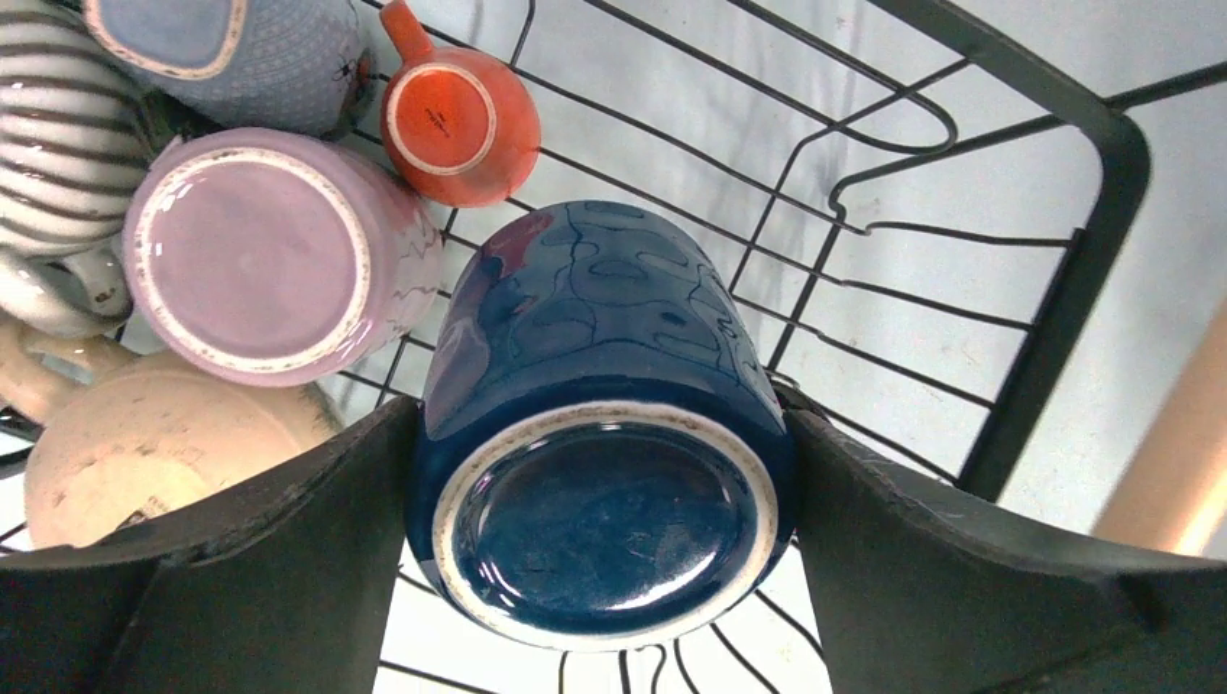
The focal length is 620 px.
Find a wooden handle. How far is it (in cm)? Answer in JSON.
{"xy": [1172, 463], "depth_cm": 14.3}
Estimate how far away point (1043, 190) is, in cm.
33.1
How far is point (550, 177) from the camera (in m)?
0.301
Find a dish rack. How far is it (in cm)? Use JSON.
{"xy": [1071, 289], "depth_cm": 18.3}
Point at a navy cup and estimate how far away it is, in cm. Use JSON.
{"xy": [593, 318], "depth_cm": 12.2}
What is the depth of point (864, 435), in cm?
34.6
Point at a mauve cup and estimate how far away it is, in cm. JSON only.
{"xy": [261, 253], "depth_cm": 19.6}
